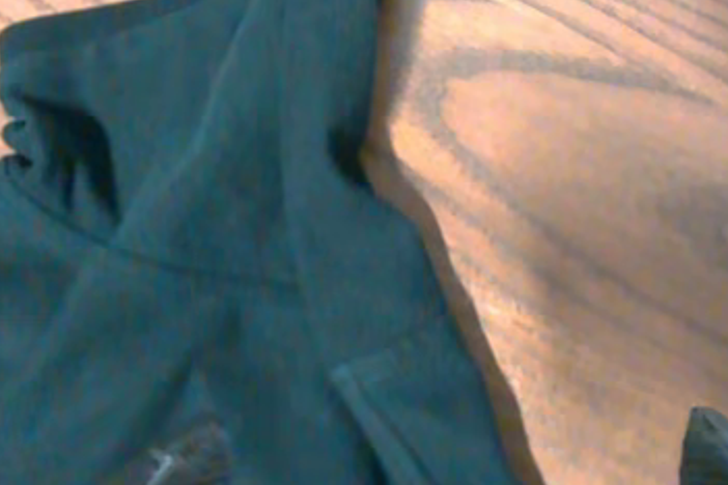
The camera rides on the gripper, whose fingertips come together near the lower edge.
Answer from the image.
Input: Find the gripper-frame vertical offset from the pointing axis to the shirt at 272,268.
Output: down: 0.037 m
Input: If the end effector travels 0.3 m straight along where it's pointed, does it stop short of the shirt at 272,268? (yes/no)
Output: no
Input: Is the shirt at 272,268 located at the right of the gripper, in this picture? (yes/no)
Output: no
